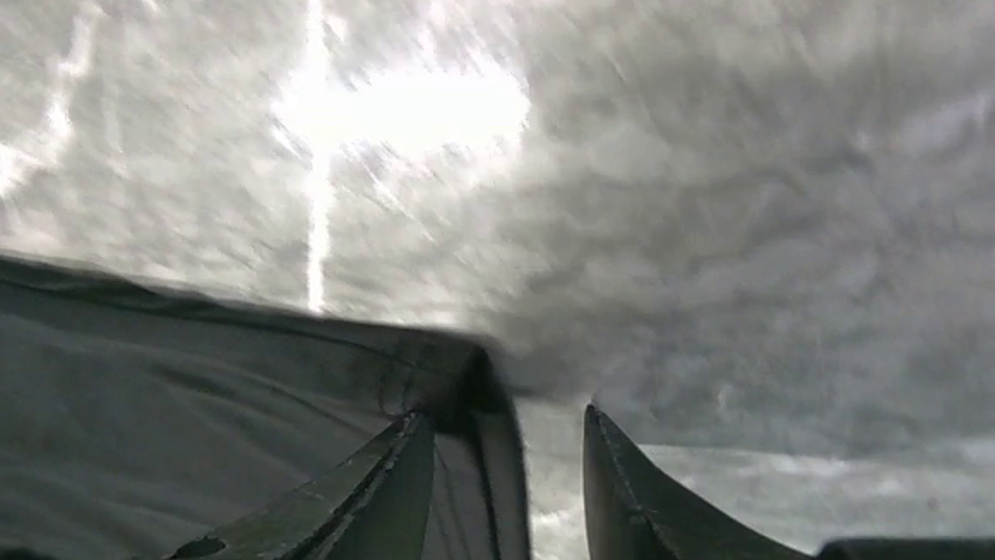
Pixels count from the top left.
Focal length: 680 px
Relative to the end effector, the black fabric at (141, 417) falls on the left.
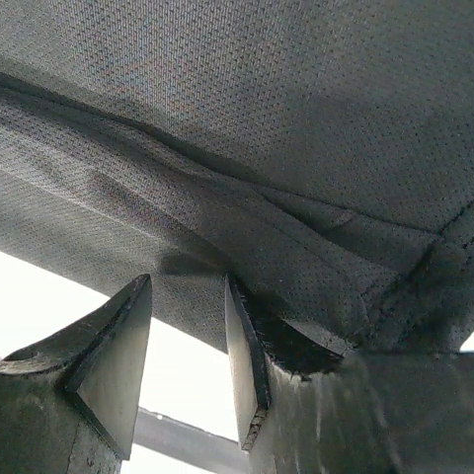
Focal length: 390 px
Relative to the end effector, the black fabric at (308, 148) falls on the right.
